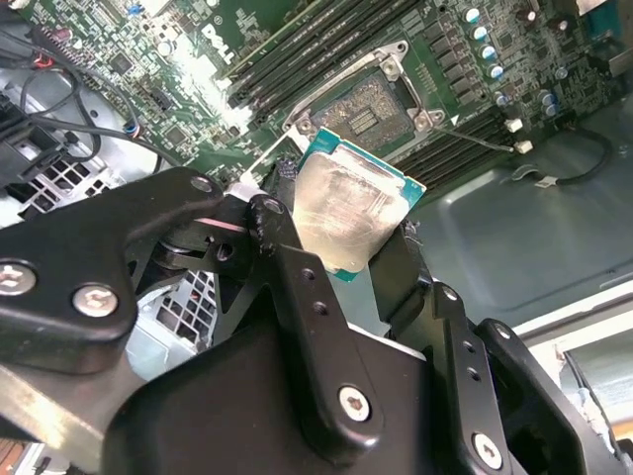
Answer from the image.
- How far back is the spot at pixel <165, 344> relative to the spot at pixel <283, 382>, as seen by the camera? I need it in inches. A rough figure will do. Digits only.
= 10
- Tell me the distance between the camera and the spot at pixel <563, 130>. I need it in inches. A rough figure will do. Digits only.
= 11
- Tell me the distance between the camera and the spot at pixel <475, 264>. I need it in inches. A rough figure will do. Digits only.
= 10
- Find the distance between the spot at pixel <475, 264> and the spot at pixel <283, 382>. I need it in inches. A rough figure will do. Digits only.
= 9
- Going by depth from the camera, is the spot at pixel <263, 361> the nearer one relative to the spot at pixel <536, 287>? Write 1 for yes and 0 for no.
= 1
